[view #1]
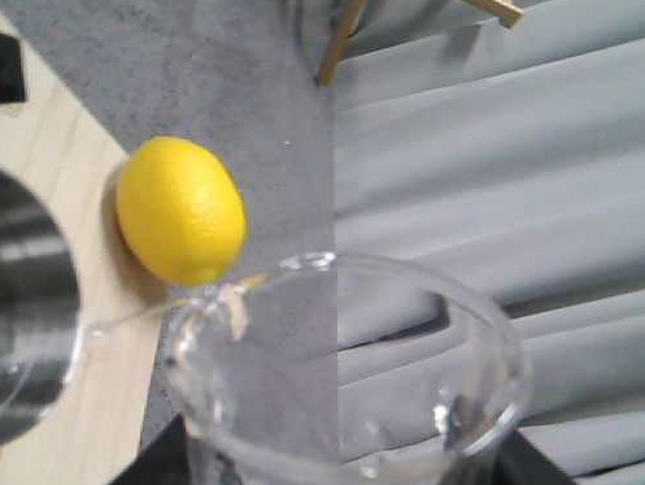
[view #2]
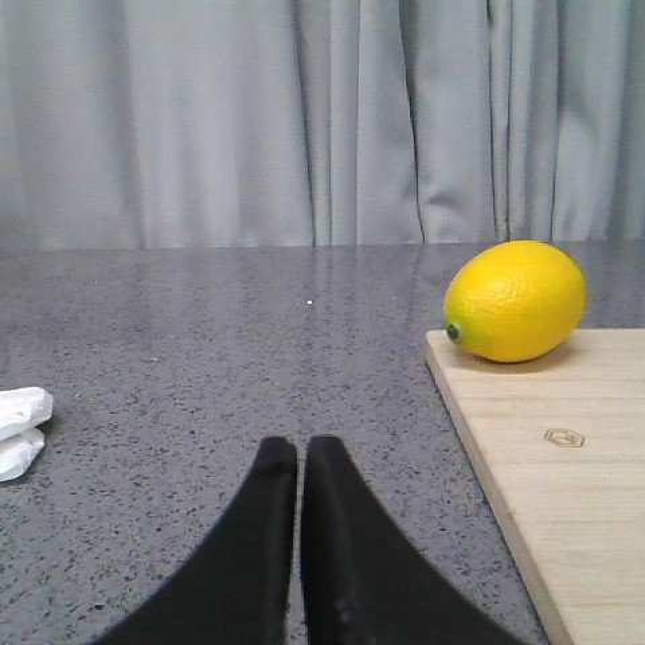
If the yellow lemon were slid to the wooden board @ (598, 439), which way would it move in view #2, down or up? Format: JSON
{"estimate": "down"}
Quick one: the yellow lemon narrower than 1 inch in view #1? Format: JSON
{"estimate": false}
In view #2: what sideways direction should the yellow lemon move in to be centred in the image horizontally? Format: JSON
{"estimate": "left"}
